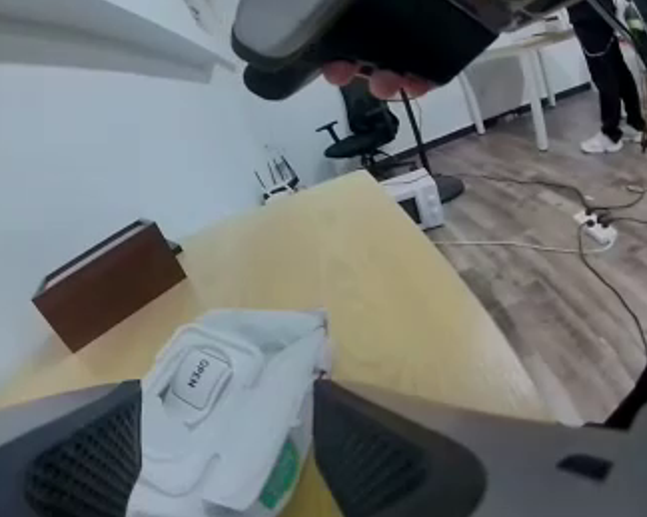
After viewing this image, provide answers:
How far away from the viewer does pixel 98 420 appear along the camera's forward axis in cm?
5.5

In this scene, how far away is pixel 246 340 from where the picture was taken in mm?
187

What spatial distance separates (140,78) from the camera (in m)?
0.987

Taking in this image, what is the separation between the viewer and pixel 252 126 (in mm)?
2595

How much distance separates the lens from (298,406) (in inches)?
6.07

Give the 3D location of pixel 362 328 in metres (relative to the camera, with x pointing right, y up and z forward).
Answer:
(0.030, -0.053, 0.234)

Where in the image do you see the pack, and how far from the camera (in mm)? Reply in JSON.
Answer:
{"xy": [226, 434], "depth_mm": 138}

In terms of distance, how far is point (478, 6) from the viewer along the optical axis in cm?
12.1

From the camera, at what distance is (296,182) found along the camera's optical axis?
85.32 inches

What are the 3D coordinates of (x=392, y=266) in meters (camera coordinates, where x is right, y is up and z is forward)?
(0.064, -0.008, 0.290)

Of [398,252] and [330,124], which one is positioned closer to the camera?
[398,252]

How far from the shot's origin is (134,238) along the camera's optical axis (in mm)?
357

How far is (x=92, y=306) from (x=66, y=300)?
3.7 cm

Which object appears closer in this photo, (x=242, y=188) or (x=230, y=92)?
(x=242, y=188)

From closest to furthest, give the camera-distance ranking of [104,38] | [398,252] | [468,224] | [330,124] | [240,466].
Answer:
1. [240,466]
2. [398,252]
3. [104,38]
4. [468,224]
5. [330,124]

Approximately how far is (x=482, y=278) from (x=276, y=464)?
1.306m

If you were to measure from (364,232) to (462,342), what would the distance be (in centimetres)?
19.3

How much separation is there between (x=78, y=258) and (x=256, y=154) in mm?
2264
